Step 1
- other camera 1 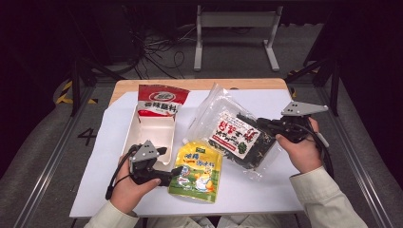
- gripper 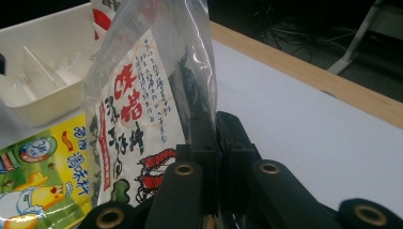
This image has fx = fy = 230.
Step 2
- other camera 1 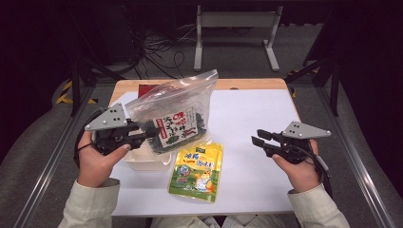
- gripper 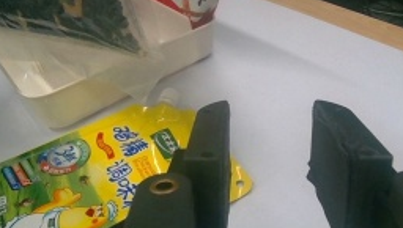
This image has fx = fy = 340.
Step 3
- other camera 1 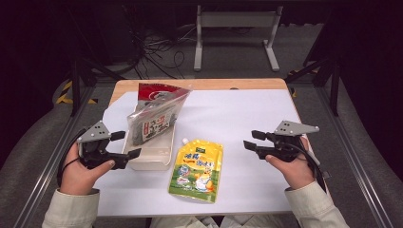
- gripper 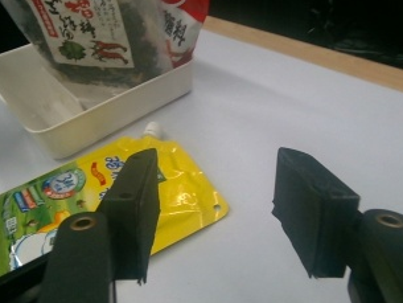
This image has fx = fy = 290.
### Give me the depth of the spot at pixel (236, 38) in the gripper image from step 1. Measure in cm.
Along the camera's viewing axis, the spot at pixel (236, 38) in the gripper image from step 1 is 54 cm out.

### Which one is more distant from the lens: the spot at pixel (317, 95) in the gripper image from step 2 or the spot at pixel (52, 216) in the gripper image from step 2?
Of the spot at pixel (317, 95) in the gripper image from step 2 and the spot at pixel (52, 216) in the gripper image from step 2, the one with the larger depth is the spot at pixel (317, 95) in the gripper image from step 2.

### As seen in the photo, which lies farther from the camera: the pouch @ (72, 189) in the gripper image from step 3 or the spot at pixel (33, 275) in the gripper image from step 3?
For the pouch @ (72, 189) in the gripper image from step 3 versus the spot at pixel (33, 275) in the gripper image from step 3, the deeper object is the pouch @ (72, 189) in the gripper image from step 3.

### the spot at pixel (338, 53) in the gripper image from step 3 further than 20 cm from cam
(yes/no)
Yes.

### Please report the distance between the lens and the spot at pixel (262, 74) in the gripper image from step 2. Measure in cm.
The depth of the spot at pixel (262, 74) in the gripper image from step 2 is 40 cm.

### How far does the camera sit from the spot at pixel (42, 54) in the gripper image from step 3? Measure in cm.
The spot at pixel (42, 54) in the gripper image from step 3 sits 35 cm from the camera.

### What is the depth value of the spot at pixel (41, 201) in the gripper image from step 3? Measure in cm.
From the lens, the spot at pixel (41, 201) in the gripper image from step 3 is about 26 cm away.

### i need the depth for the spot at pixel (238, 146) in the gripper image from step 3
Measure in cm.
The distance between the lens and the spot at pixel (238, 146) in the gripper image from step 3 is 33 cm.

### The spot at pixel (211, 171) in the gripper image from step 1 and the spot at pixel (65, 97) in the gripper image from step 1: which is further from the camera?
Out of the spot at pixel (211, 171) in the gripper image from step 1 and the spot at pixel (65, 97) in the gripper image from step 1, the one further from the camera is the spot at pixel (65, 97) in the gripper image from step 1.

